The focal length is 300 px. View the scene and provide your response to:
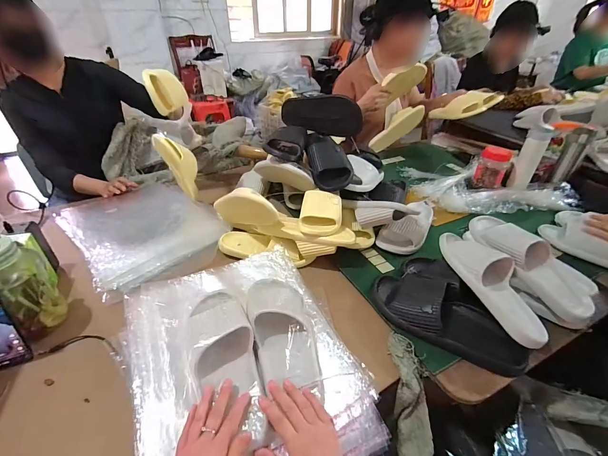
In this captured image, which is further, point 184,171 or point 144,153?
point 144,153

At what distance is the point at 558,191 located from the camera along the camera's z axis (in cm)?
99.1

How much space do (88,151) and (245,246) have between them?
79.5 centimetres

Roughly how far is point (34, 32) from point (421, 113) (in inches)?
51.11

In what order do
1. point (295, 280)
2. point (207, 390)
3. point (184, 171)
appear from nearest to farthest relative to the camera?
1. point (207, 390)
2. point (295, 280)
3. point (184, 171)

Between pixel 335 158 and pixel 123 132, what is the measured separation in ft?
2.727

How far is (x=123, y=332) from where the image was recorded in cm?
55.3

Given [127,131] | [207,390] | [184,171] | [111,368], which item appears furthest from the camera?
[127,131]

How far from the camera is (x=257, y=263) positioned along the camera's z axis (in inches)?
27.40

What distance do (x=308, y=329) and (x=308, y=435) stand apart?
0.517ft

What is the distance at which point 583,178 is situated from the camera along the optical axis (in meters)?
1.083

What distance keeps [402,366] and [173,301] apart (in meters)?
0.451

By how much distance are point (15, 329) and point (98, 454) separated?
0.255m

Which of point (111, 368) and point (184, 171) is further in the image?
point (184, 171)

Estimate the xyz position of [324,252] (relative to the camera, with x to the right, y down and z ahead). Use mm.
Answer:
(48, 57, 705)

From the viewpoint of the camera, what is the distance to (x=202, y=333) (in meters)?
0.511

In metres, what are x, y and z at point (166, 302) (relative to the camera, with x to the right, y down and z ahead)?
(-0.272, 0.148, 0.593)

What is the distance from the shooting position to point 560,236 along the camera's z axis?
33.66 inches

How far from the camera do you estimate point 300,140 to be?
30.74 inches

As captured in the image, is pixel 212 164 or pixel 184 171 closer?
pixel 184 171

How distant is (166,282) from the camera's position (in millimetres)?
635

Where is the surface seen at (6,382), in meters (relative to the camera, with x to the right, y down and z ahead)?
(-0.497, 0.258, 0.500)

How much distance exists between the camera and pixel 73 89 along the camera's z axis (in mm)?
1017
